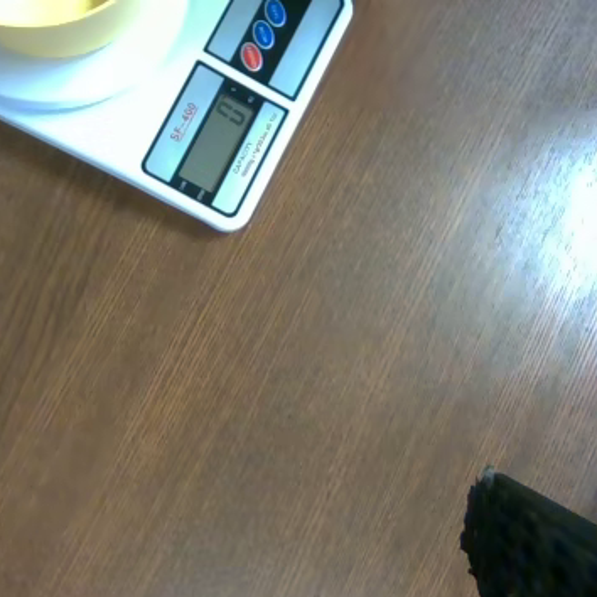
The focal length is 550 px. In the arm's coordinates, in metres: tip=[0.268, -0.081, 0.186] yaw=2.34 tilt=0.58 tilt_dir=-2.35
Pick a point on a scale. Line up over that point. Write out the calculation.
Scale: at (221, 137)
Spot straight below the gripper: (223, 412)
Offset right in the picture ≈ -0.002 m
Offset up in the picture ≈ 0.145 m
Picture right, in the arm's axes = (cos(yaw), sin(yaw)) = (cos(2.34), sin(2.34)) = (-0.696, 0.718)
Picture up, in the arm's axes = (-sin(yaw), cos(yaw)) = (-0.718, -0.696)
Move = offset right × picture right + offset up × picture up = -0.002 × (-0.696, 0.718) + 0.145 × (-0.718, -0.696) = (-0.103, -0.102) m
Goal = tip + move = (0.268, -0.081) + (-0.103, -0.102) = (0.165, -0.183) m
Length of the move = √((-0.103)² + (-0.102)²) = 0.145 m
Already lined up (within 0.02 m)? 0.145 ≥ 0.02, so no
